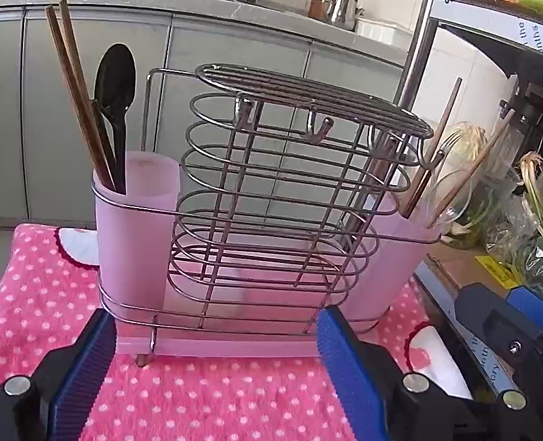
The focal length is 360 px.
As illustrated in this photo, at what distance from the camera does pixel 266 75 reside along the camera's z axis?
0.218 meters

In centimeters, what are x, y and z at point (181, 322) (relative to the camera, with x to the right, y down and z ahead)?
(-7.3, 8.6, 28.9)

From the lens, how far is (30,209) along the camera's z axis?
961mm

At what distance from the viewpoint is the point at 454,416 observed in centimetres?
7.4

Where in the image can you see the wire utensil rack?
(270,204)

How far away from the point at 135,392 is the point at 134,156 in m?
0.191

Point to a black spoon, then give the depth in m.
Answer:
[115,98], 0.221 m

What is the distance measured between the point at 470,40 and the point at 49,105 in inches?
39.77

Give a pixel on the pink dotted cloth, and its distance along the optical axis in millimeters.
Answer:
(199, 440), 244 millimeters

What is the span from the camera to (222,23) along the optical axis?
2.785 ft

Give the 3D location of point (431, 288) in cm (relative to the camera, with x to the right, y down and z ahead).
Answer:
(25.2, 10.4, 52.4)

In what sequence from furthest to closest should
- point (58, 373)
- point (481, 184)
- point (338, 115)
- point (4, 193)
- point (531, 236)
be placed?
point (4, 193)
point (481, 184)
point (531, 236)
point (338, 115)
point (58, 373)

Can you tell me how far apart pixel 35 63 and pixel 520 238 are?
3.742 ft

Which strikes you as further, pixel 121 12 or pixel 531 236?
pixel 121 12

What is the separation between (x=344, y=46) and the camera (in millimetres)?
976

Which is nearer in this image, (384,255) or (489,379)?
(384,255)

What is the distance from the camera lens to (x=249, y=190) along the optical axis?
3.834 feet

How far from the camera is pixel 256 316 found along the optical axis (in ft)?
1.033

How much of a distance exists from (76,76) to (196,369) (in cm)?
25.5

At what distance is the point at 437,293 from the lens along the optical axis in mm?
511
